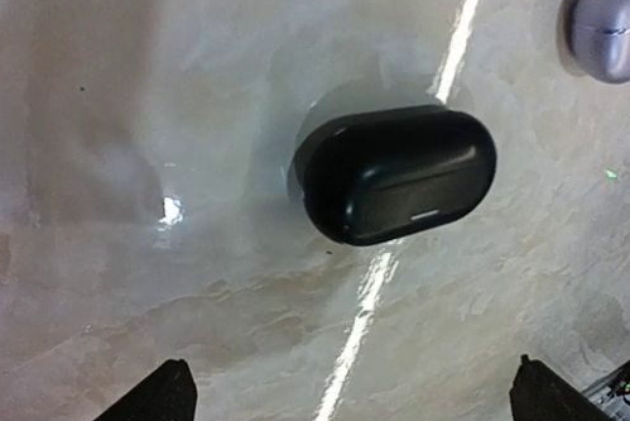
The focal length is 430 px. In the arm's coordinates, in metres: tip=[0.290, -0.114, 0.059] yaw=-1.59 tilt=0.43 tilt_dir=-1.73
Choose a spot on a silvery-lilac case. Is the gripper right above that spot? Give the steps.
Silvery-lilac case: pixel (618, 24)
Spot straight below the gripper: (277, 245)
Error right in the image ≈ 0.128 m
Error up in the image ≈ 0.073 m
Image right, in the arm's axes = (cos(yaw), sin(yaw)) = (cos(-1.59), sin(-1.59)) = (-0.019, -1.000)
Image up, in the arm's axes = (-sin(yaw), cos(yaw)) = (1.000, -0.019)
Move = error right × image right + error up × image up = 0.128 × (-0.019, -1.000) + 0.073 × (1.000, -0.019) = (0.071, -0.129) m
Target = tip + move = (0.290, -0.114) + (0.071, -0.129) = (0.361, -0.243) m
Length of the move = √(0.071² + (-0.129)²) = 0.147 m
Lined up (within 0.02 m)? 0.147 ≥ 0.02, so no
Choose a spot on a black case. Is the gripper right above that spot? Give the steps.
Black case: pixel (395, 173)
Spot straight below the gripper: (277, 245)
Error right in the image ≈ 0.031 m
Error up in the image ≈ 0.032 m
Image right, in the arm's axes = (cos(yaw), sin(yaw)) = (cos(-1.59), sin(-1.59)) = (-0.019, -1.000)
Image up, in the arm's axes = (-sin(yaw), cos(yaw)) = (1.000, -0.019)
Move = error right × image right + error up × image up = 0.031 × (-0.019, -1.000) + 0.032 × (1.000, -0.019) = (0.031, -0.032) m
Target = tip + move = (0.290, -0.114) + (0.031, -0.032) = (0.321, -0.146) m
Length of the move = √(0.031² + (-0.032)²) = 0.045 m
Lined up (within 0.02 m)? 0.045 ≥ 0.02, so no
